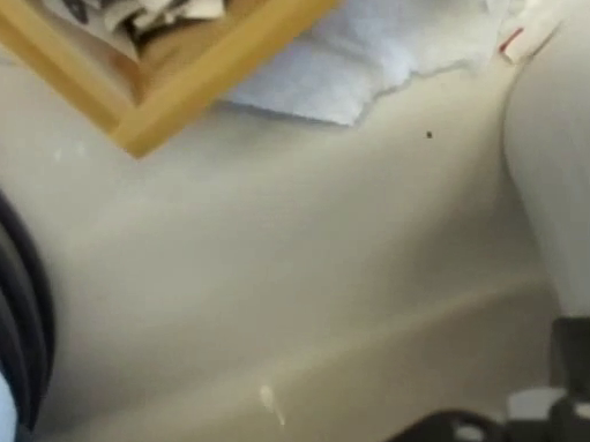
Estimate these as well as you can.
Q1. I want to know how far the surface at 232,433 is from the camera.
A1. 29.5 centimeters from the camera.

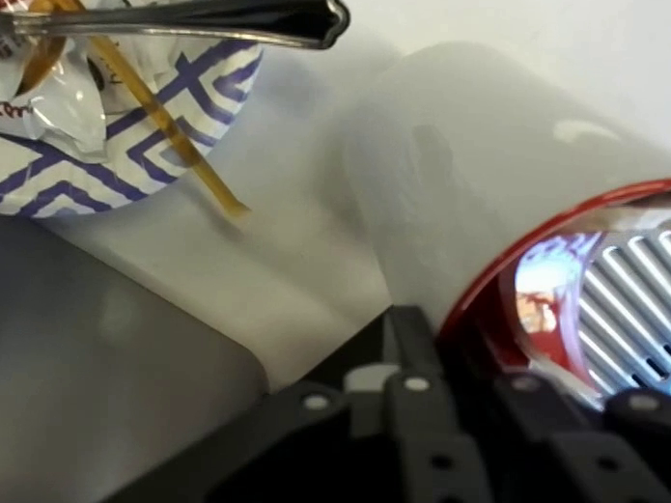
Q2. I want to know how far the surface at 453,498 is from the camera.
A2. 8.9 centimeters from the camera.

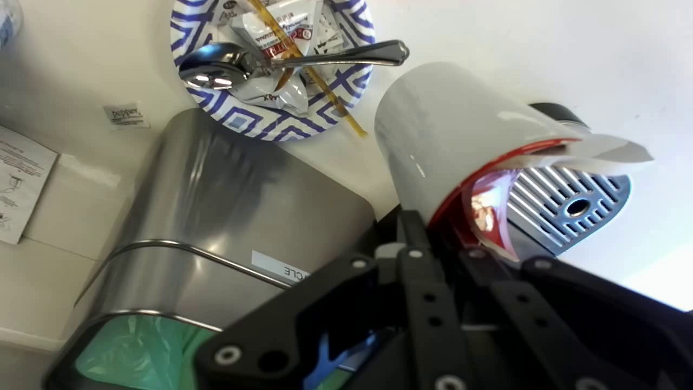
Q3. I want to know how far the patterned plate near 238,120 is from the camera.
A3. 33.1 centimeters from the camera.

